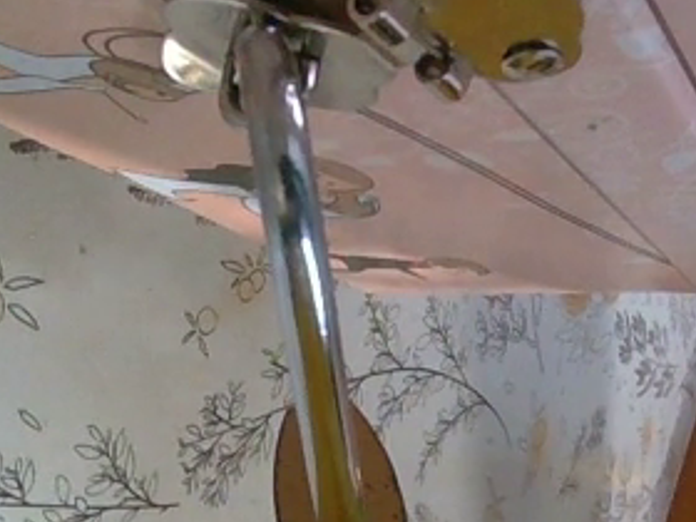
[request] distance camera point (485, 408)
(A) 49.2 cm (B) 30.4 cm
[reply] (B)
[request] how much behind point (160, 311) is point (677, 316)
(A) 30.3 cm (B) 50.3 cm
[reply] (A)
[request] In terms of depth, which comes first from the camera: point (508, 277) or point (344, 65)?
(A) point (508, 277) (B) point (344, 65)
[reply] (B)
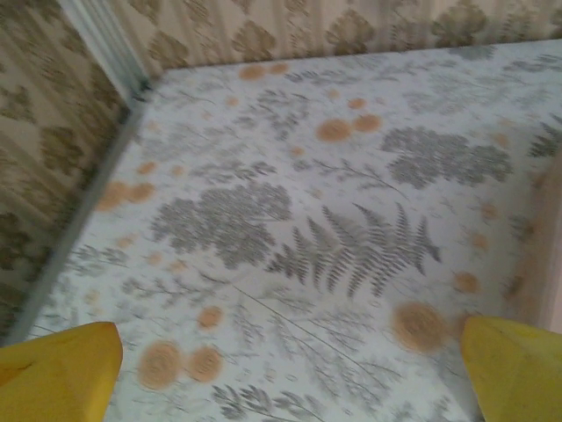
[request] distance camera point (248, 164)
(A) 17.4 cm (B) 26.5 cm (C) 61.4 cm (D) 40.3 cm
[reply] (D)
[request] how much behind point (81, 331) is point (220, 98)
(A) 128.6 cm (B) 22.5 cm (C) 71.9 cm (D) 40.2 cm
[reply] (D)
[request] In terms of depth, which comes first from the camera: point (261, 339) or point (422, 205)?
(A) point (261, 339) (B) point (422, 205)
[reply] (A)
